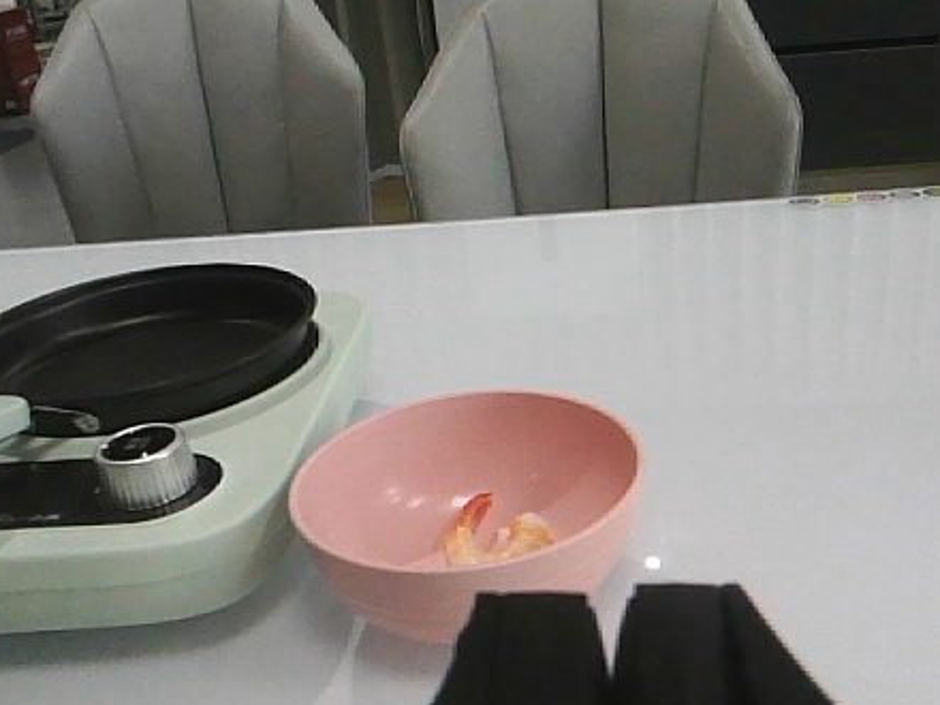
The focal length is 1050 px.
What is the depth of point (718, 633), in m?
0.103
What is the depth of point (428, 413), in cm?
44.9
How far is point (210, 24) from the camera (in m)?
1.687
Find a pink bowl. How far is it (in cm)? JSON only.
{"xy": [368, 496], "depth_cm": 42.9}
